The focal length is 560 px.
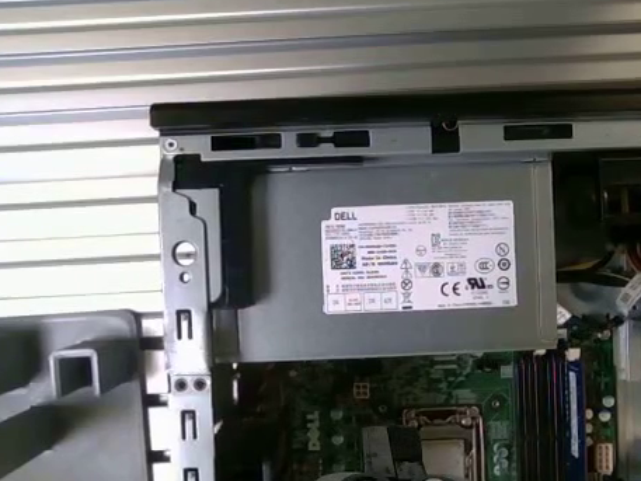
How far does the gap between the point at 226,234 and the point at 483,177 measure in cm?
10.4

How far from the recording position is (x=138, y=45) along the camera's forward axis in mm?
388

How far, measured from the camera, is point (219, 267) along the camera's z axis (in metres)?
0.211

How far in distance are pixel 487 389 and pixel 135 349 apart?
23.9 cm

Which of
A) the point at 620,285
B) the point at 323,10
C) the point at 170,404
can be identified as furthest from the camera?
the point at 323,10

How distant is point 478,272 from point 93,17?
321 mm

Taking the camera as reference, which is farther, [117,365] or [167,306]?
[117,365]

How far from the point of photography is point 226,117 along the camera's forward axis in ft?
0.710

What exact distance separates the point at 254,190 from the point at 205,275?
0.040 metres

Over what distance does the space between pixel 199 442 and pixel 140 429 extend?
0.192 metres

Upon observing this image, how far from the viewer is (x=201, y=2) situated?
386 millimetres

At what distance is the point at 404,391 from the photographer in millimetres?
360

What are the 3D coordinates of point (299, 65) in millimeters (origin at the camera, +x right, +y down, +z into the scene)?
(-14, -117, 381)

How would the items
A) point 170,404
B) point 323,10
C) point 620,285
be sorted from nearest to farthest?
point 170,404 < point 620,285 < point 323,10

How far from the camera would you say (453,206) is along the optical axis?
0.222m

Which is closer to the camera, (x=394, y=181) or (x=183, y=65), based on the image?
(x=394, y=181)

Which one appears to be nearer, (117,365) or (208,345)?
(208,345)

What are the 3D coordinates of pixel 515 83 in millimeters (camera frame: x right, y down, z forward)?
(131, -105, 373)

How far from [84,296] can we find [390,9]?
0.285 metres

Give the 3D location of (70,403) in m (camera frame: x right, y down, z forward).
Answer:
(-0.170, 0.111, 0.376)

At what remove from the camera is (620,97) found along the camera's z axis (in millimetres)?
210

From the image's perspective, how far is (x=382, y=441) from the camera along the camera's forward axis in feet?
0.506

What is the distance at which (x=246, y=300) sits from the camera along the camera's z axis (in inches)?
8.62
